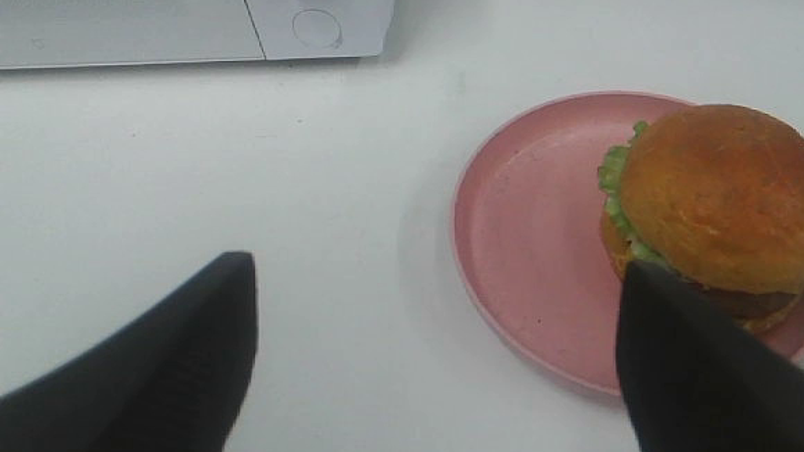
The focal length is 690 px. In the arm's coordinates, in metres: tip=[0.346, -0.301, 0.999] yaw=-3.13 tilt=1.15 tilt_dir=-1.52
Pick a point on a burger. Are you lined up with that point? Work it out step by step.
Burger: pixel (728, 198)
Going straight down, the gripper lands: below the image
Offset right in the image ≈ 0.117 m
Offset up in the image ≈ 0.129 m
Image right, in the arm's axes = (cos(yaw), sin(yaw)) = (cos(-3.13), sin(-3.13)) = (-1.000, -0.012)
Image up, in the arm's axes = (-sin(yaw), cos(yaw)) = (0.012, -1.000)
Move = offset right · image right + offset up · image up = 0.117 · (-1.000, -0.012) + 0.129 · (0.012, -1.000) = (-0.115, -0.130) m
New position = tip + move = (0.346, -0.301) + (-0.115, -0.130) = (0.231, -0.431) m
Distance to move = √((-0.115)² + (-0.130)²) = 0.174 m
Lined up (within 0.02 m)? 0.174 ≥ 0.02, so no
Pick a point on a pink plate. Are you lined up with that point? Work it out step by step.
Pink plate: pixel (527, 232)
Going straight down, the gripper lands: below the image
Offset right in the image ≈ 0.038 m
Offset up in the image ≈ 0.187 m
Image right, in the arm's axes = (cos(yaw), sin(yaw)) = (cos(-3.13), sin(-3.13)) = (-1.000, -0.012)
Image up, in the arm's axes = (-sin(yaw), cos(yaw)) = (0.012, -1.000)
Move = offset right · image right + offset up · image up = 0.038 · (-1.000, -0.012) + 0.187 · (0.012, -1.000) = (-0.036, -0.187) m
New position = tip + move = (0.346, -0.301) + (-0.036, -0.187) = (0.310, -0.488) m
Distance to move = √((-0.036)² + (-0.187)²) = 0.190 m
Lined up (within 0.02 m)? 0.190 ≥ 0.02, so no
